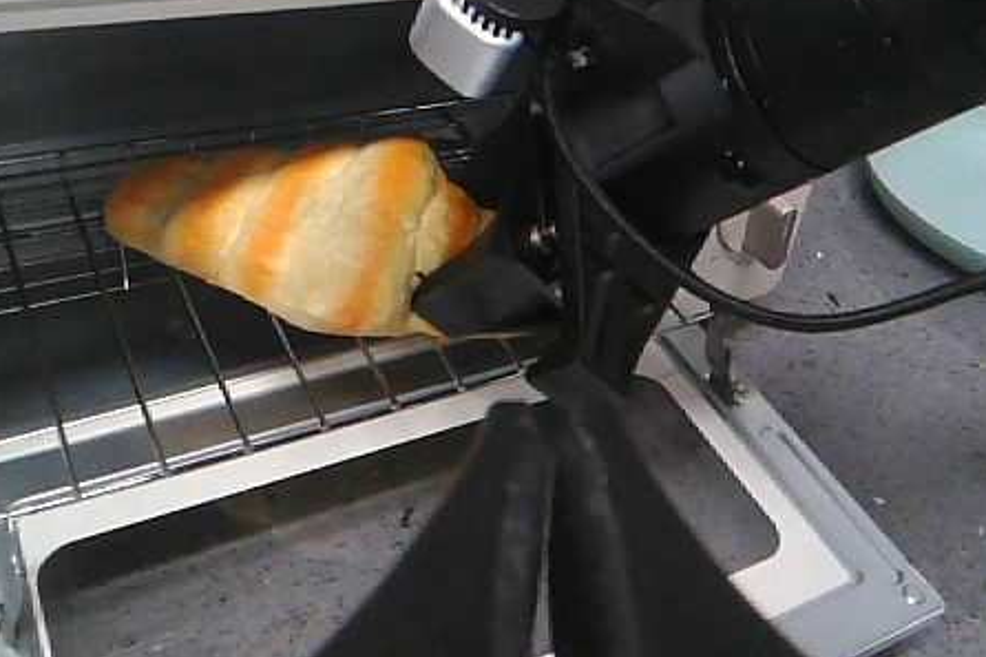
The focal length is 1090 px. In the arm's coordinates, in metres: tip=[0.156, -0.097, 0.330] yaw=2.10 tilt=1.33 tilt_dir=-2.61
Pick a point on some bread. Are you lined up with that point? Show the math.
Bread: pixel (326, 231)
Where the gripper would land if lowered vertically: below the image
Gap right in the image ~ -0.064 m
Gap up in the image ~ 0.190 m
Image right, in the arm's axes = (cos(yaw), sin(yaw)) = (cos(2.10), sin(2.10)) = (-0.505, 0.863)
Image up, in the arm's axes = (-sin(yaw), cos(yaw)) = (-0.863, -0.505)
Move = gap right * image right + gap up * image up = -0.064 * (-0.505, 0.863) + 0.190 * (-0.863, -0.505) = (-0.132, -0.151) m
Target = tip + move = (0.156, -0.097) + (-0.132, -0.151) = (0.024, -0.248) m
Length of the move = sqrt((-0.132)**2 + (-0.151)**2) = 0.201 m
Lined up (within 0.02 m)? 0.201 >= 0.02, so no
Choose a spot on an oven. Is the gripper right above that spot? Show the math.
Oven: pixel (135, 489)
Where the gripper would land if lowered vertically: below the image
Gap right in the image ~ -0.119 m
Gap up in the image ~ 0.149 m
Image right, in the arm's axes = (cos(yaw), sin(yaw)) = (cos(2.10), sin(2.10)) = (-0.505, 0.863)
Image up, in the arm's axes = (-sin(yaw), cos(yaw)) = (-0.863, -0.505)
Move = gap right * image right + gap up * image up = -0.119 * (-0.505, 0.863) + 0.149 * (-0.863, -0.505) = (-0.068, -0.178) m
Target = tip + move = (0.156, -0.097) + (-0.068, -0.178) = (0.088, -0.275) m
Length of the move = sqrt((-0.068)**2 + (-0.178)**2) = 0.191 m
Lined up (within 0.02 m)? 0.191 >= 0.02, so no
